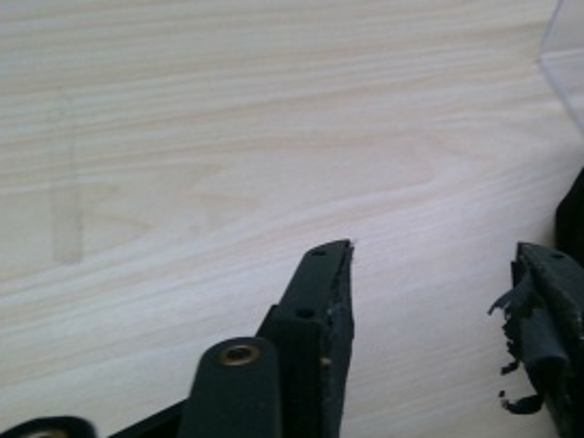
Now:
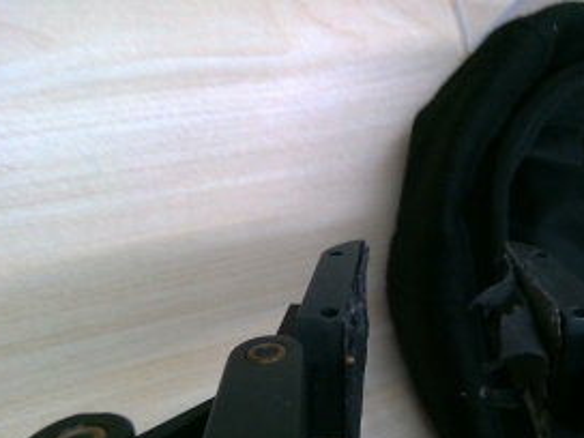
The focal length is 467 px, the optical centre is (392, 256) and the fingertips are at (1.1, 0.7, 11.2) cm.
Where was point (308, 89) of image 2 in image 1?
[452, 206]
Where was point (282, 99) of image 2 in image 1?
[431, 217]
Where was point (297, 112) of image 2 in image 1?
[444, 226]
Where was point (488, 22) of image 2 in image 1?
out of view
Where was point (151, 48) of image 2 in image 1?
[325, 195]
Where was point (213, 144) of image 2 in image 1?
[378, 261]
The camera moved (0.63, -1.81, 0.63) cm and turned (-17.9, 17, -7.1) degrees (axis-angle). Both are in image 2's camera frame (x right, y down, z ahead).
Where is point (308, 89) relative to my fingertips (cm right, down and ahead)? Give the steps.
In image 1: (452, 206)
Lens distortion: small
Without the rotation = (452, 206) rotated by (17.9, -17, 7.1) degrees = (327, 46)
Disparity in y = 46 - 89 = -43 px
Pixels from centre = 46 - 256 = -210 px
Depth = (focal length * move down - pixels from centre * move ahead) / disparity = (467 * (-1.81) - (-210) * 0.63) / (-43) = (-845.27 - (-132.3)) / (-43) = -712.97 / (-43) = 16.6 cm
Right of the camera = (x - centre x) * depth / focal length = (308 - 392) * 16.6 / 467 = -3.0 cm
Down from the camera = (y - centre y) * depth / focal length = (89 - 256) * 16.6 / 467 = -5.9 cm
Offset = (right, down, depth) - fingertips = (-3.0, -5.9, 16.6) - (1.1, 0.7, 11.2) = (-4.1, -6.6, 5.4) cm
Between the fingers? no
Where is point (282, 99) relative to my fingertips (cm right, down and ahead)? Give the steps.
In image 1: (431, 217)
Lens distortion: small
Without the rotation = (431, 217) rotated by (17.9, -17, 7.1) degrees = (302, 55)
Disparity in y = 55 - 99 = -44 px
Pixels from centre = 55 - 256 = -201 px
Depth = (focal length * move down - pixels from centre * move ahead) / disparity = (467 * (-1.81) - (-201) * 0.63) / (-44) = (-845.27 - (-126.63)) / (-44) = -718.64 / (-44) = 16.3 cm
Right of the camera = (x - centre x) * depth / focal length = (282 - 392) * 16.3 / 467 = -3.8 cm
Down from the camera = (y - centre y) * depth / focal length = (99 - 256) * 16.3 / 467 = -5.5 cm
Offset = (right, down, depth) - fingertips = (-3.8, -5.5, 16.3) - (1.1, 0.7, 11.2) = (-4.9, -6.2, 5.1) cm
Between the fingers? no
